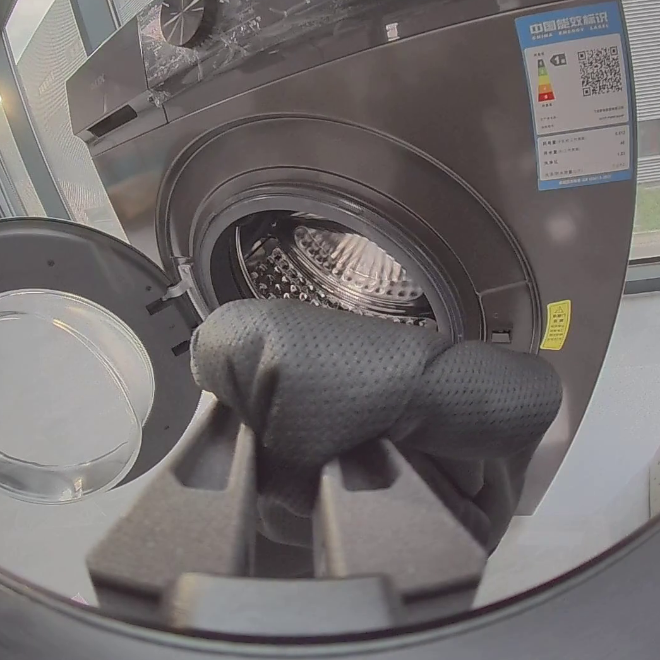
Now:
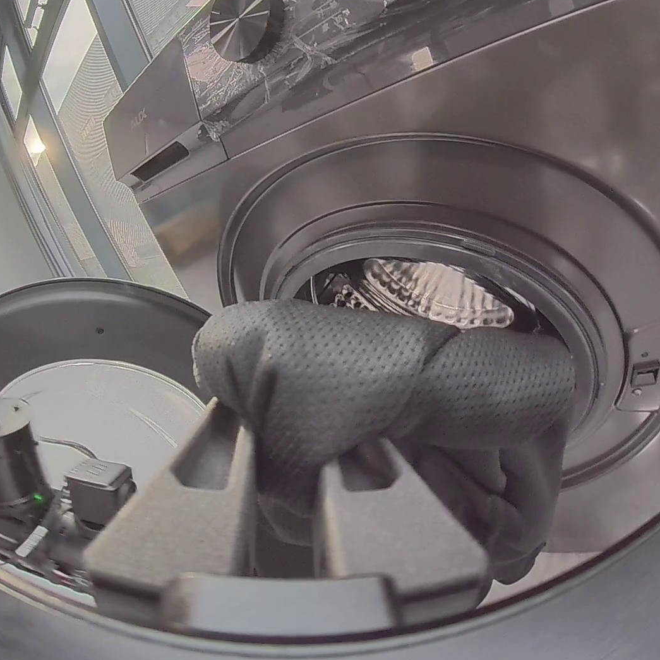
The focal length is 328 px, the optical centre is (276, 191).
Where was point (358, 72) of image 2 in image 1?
[266, 64]
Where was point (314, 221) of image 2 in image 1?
[233, 178]
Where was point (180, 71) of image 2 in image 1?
[135, 46]
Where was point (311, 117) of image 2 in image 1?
[231, 94]
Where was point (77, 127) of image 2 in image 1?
[35, 81]
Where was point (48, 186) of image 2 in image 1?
[1, 138]
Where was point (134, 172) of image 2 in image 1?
[90, 129]
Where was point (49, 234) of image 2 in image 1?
[1, 189]
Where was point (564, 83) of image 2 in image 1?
[415, 85]
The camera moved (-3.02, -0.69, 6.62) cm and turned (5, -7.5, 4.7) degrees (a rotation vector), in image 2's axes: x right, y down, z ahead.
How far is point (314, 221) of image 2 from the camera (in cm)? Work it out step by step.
Match in image 1: (233, 178)
Lens distortion: small
Without the rotation = (233, 178) rotated by (-5, 7.5, -4.7) degrees = (276, 208)
Shift in x = 276 - 314 = -38 px
Pixels from centre = 276 - 276 = 0 px
Depth = (focal length * move right - pixels from centre * move ahead) / shift = (328 * (-3.02) - 0 * 6.62) / (-38) = (-990.56 - 0) / (-38) = -990.56 / (-38) = 26.1 cm
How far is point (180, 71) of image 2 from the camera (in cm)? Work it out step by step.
Match in image 1: (135, 46)
Lens distortion: too large to triangulate
Depth ≈ 27.1 cm
